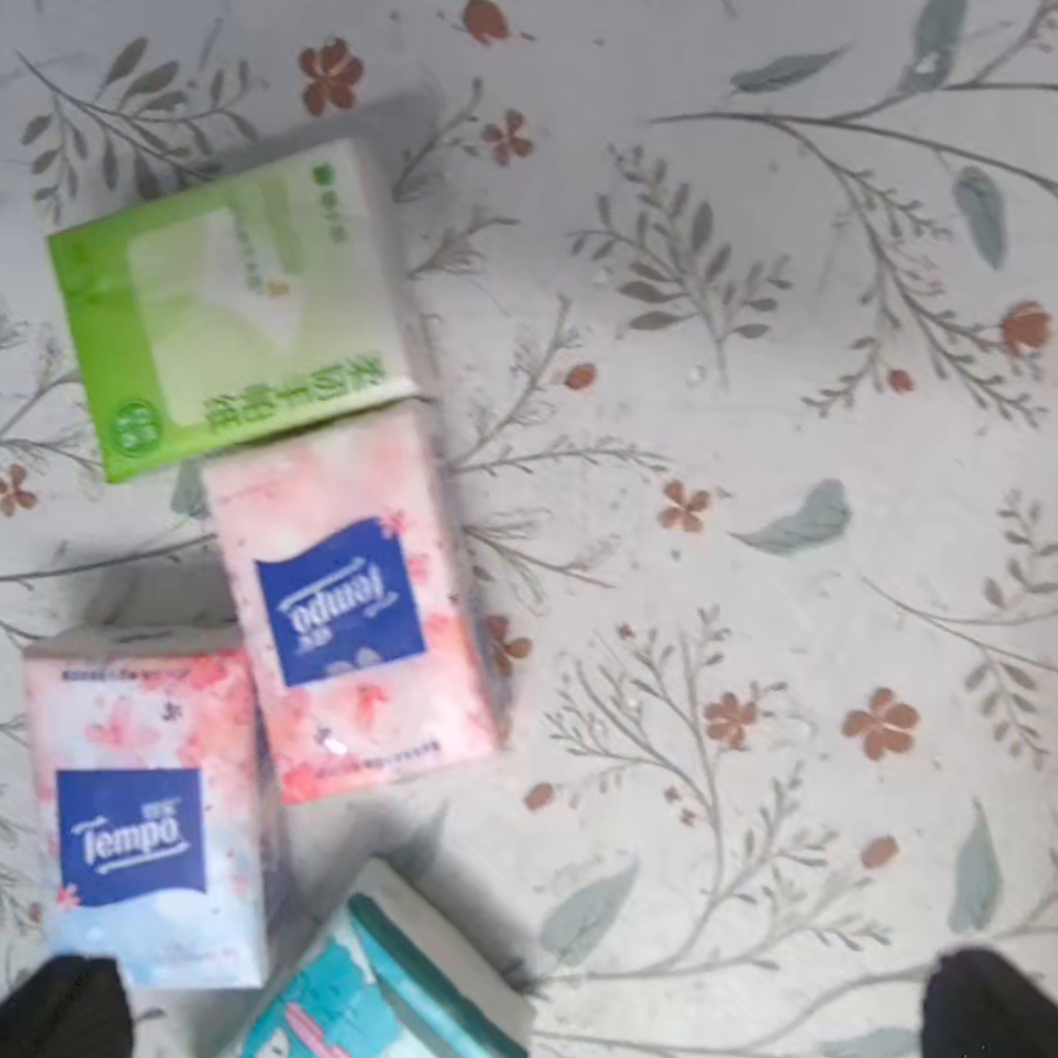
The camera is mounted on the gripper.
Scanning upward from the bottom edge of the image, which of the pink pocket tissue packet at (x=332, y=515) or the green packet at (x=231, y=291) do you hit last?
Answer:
the green packet
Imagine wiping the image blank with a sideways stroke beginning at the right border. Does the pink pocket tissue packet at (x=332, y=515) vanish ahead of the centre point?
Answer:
no
